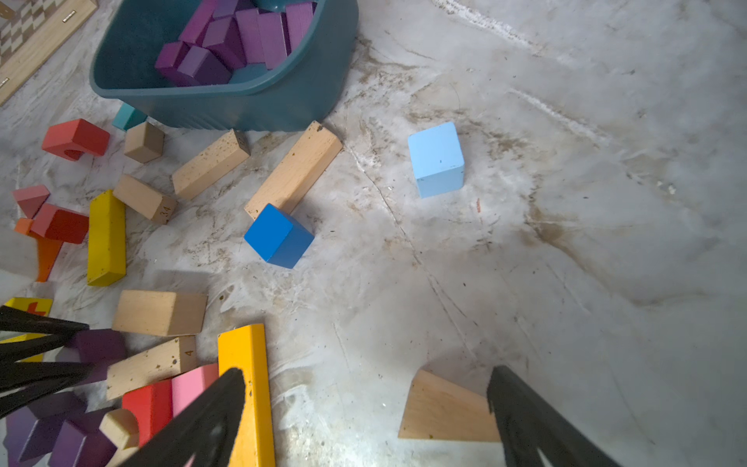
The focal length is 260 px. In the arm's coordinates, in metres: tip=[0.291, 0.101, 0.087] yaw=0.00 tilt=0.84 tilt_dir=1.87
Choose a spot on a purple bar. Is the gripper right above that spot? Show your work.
Purple bar: at (273, 23)
Where the gripper would land: (405, 360)
Offset right in the image ≈ -0.109 m
Offset up in the image ≈ 0.270 m
Image right, in the arm's axes = (cos(yaw), sin(yaw)) = (cos(0.00), sin(0.00)) = (1.000, 0.000)
Image up, in the arm's axes = (-sin(yaw), cos(yaw)) = (0.000, 1.000)
Move = offset right × image right + offset up × image up = -0.109 × (1.000, 0.000) + 0.270 × (0.000, 1.000) = (-0.109, 0.270) m
Goal = tip + move = (0.291, 0.101) + (-0.109, 0.270) = (0.182, 0.371) m
Distance to move = √((-0.109)² + 0.270²) = 0.291 m
Lined up (within 0.02 m)? 0.291 ≥ 0.02, so no
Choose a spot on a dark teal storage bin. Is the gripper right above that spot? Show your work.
Dark teal storage bin: at (273, 101)
Where the gripper would land: (405, 360)
Offset right in the image ≈ -0.081 m
Offset up in the image ≈ 0.162 m
Image right, in the arm's axes = (cos(yaw), sin(yaw)) = (cos(0.00), sin(0.00)) = (1.000, 0.000)
Image up, in the arm's axes = (-sin(yaw), cos(yaw)) = (0.000, 1.000)
Move = offset right × image right + offset up × image up = -0.081 × (1.000, 0.000) + 0.162 × (0.000, 1.000) = (-0.081, 0.162) m
Goal = tip + move = (0.291, 0.101) + (-0.081, 0.162) = (0.210, 0.263) m
Distance to move = √((-0.081)² + 0.162²) = 0.181 m
Lined up (within 0.02 m)? 0.181 ≥ 0.02, so no
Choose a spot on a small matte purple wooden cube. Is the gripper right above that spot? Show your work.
Small matte purple wooden cube: at (203, 69)
Where the gripper would land: (405, 360)
Offset right in the image ≈ -0.185 m
Offset up in the image ≈ 0.241 m
Image right, in the arm's axes = (cos(yaw), sin(yaw)) = (cos(0.00), sin(0.00)) = (1.000, 0.000)
Image up, in the arm's axes = (-sin(yaw), cos(yaw)) = (0.000, 1.000)
Move = offset right × image right + offset up × image up = -0.185 × (1.000, 0.000) + 0.241 × (0.000, 1.000) = (-0.185, 0.241) m
Goal = tip + move = (0.291, 0.101) + (-0.185, 0.241) = (0.106, 0.342) m
Distance to move = √((-0.185)² + 0.241²) = 0.304 m
Lined up (within 0.02 m)? 0.304 ≥ 0.02, so no
